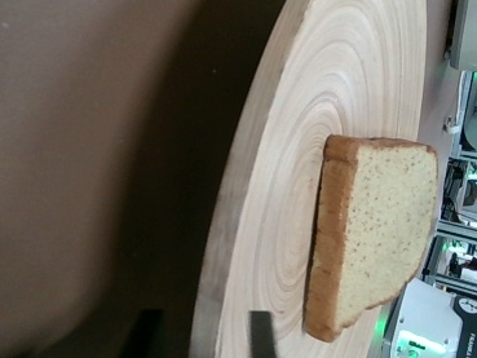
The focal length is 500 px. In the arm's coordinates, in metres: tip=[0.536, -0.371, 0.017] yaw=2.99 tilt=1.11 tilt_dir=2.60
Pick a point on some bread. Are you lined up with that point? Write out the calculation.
Bread: at (379, 182)
Where the gripper would land, going straight down: (206, 339)
Offset right in the image ≈ 0.151 m
Offset up in the image ≈ -0.011 m (measured parallel to the ground, though from here the point appears above the landing spot)
Image right, in the arm's axes = (cos(yaw), sin(yaw)) = (cos(2.99), sin(2.99)) = (-0.989, 0.151)
Image up, in the arm's axes = (-sin(yaw), cos(yaw)) = (-0.151, -0.989)
Move = offset right × image right + offset up × image up = 0.151 × (-0.989, 0.151) + (-0.011) × (-0.151, -0.989) = (-0.148, 0.034) m
Goal = tip + move = (0.536, -0.371) + (-0.148, 0.034) = (0.388, -0.337) m
Length of the move = √((-0.148)² + 0.034²) = 0.152 m
Lined up (within 0.02 m)? 0.152 ≥ 0.02, so no
